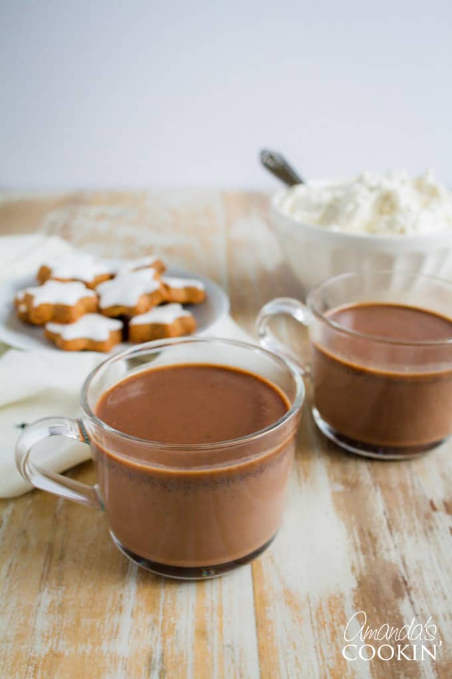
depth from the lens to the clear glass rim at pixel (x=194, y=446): 0.39 m
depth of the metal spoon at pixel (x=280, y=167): 0.70 m
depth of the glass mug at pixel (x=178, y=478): 0.40 m
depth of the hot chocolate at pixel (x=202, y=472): 0.40 m
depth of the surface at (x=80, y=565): 0.44 m
